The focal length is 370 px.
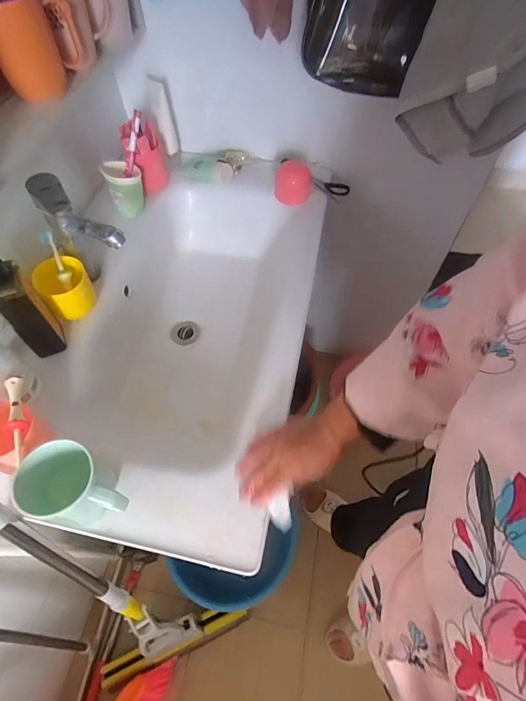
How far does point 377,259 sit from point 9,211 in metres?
0.85

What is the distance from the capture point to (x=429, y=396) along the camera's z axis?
0.36 metres

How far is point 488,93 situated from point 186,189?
57.5 centimetres

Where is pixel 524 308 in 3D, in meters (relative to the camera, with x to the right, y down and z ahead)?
(0.144, -0.023, 0.204)

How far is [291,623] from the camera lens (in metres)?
1.04

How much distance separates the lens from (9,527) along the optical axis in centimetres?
45.1

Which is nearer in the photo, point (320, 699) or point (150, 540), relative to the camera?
point (150, 540)

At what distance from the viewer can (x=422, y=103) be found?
0.56 meters

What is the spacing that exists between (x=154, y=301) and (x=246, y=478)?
45.6cm

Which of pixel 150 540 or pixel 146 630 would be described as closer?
pixel 150 540

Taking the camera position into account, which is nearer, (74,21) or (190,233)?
(74,21)

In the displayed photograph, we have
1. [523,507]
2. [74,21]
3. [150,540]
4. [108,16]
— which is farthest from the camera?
[108,16]

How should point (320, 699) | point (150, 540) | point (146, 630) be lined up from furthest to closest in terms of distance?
1. point (320, 699)
2. point (146, 630)
3. point (150, 540)

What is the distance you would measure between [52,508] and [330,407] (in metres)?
0.38

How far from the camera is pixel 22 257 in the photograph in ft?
1.98

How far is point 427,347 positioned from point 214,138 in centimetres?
86.7

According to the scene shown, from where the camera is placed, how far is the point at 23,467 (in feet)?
1.34

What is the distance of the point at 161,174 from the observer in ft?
2.57

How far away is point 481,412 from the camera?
0.705 feet

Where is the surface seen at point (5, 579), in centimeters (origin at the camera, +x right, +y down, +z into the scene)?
(-47.2, 42.0, 68.0)

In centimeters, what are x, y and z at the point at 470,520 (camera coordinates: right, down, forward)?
(11.4, 9.4, 20.4)

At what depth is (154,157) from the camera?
75.2cm

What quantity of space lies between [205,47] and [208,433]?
711mm
